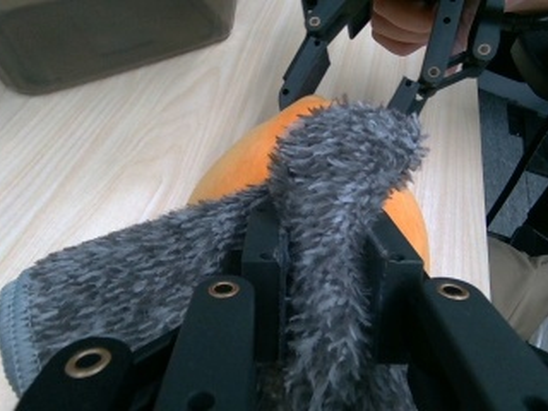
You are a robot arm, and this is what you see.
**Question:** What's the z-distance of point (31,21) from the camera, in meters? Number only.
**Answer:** 0.238

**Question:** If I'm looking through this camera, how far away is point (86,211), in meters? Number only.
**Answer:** 0.237

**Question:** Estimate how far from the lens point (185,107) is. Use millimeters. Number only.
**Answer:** 296

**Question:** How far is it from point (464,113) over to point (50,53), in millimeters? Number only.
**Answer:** 338

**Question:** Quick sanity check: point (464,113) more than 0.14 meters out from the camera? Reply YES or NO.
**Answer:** YES

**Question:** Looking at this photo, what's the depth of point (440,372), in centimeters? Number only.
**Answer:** 6.2

